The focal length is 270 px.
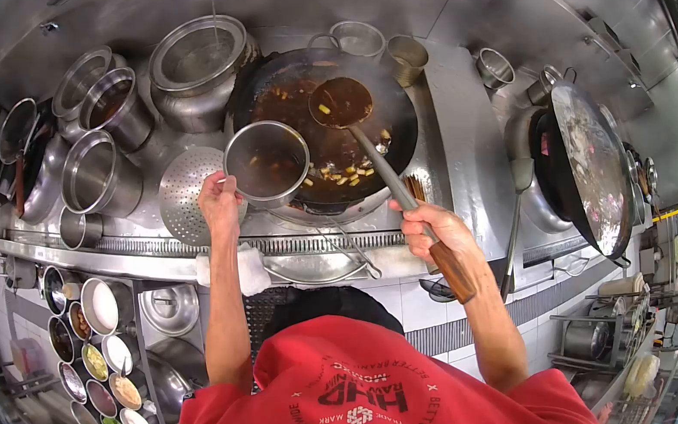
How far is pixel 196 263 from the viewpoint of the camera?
0.594 metres

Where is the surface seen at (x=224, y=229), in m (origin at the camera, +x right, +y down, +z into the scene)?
(-0.176, 0.029, 0.383)

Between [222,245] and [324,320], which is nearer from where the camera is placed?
[222,245]

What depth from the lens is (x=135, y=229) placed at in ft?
2.113

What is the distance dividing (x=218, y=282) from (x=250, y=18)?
828 millimetres

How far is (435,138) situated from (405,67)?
0.274m

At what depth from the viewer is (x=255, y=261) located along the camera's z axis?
57.0 centimetres

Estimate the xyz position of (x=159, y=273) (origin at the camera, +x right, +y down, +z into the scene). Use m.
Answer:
(-0.496, 0.177, 0.598)

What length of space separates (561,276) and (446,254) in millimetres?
2180

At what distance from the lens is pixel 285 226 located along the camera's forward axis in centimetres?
73.1

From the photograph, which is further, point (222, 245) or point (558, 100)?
point (558, 100)

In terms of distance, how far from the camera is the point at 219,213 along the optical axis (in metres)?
0.382

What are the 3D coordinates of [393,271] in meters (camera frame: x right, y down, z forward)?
(0.145, 0.161, 0.689)

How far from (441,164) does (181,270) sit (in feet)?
2.751

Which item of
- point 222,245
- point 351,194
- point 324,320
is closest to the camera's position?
point 222,245

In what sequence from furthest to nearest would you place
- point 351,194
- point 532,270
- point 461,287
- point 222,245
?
1. point 532,270
2. point 351,194
3. point 222,245
4. point 461,287

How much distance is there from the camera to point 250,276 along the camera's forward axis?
55.4 centimetres

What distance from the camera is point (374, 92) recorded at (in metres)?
0.643

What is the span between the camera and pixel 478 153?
2.590 ft

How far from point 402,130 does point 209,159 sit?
20.16 inches

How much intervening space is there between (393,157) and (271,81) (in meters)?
0.389

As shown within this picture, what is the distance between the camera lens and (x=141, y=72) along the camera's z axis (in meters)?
0.692

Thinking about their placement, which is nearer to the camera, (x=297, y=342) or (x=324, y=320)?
(x=297, y=342)
